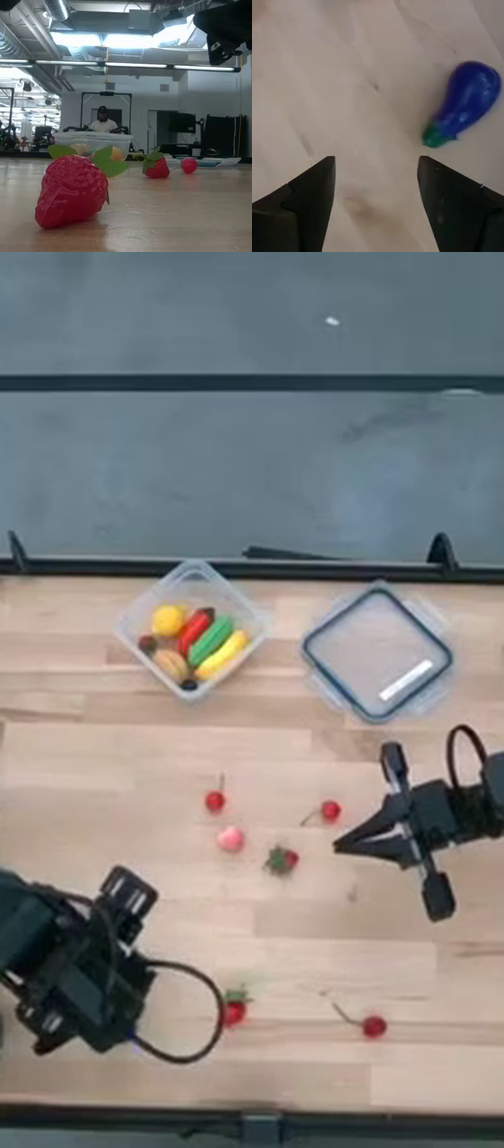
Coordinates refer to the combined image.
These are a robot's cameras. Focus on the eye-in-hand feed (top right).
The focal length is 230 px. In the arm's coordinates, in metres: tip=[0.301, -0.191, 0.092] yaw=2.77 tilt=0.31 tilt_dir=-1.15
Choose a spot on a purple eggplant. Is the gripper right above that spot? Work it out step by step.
Purple eggplant: pixel (464, 101)
Going straight down, the gripper lands at: (393, 136)
Offset right in the image ≈ 0.050 m
Offset up in the image ≈ 0.030 m
Image right, in the arm's axes = (cos(yaw), sin(yaw)) = (cos(2.77), sin(2.77)) = (-0.932, 0.363)
Image up, in the arm's axes = (-sin(yaw), cos(yaw)) = (-0.363, -0.932)
Move = offset right × image right + offset up × image up = 0.050 × (-0.932, 0.363) + 0.030 × (-0.363, -0.932) = (-0.057, -0.010) m
Target = tip + move = (0.301, -0.191) + (-0.057, -0.010) = (0.244, -0.201) m
Distance to move = √((-0.057)² + (-0.010)²) = 0.058 m
Lined up (within 0.02 m)? 0.058 ≥ 0.02, so no
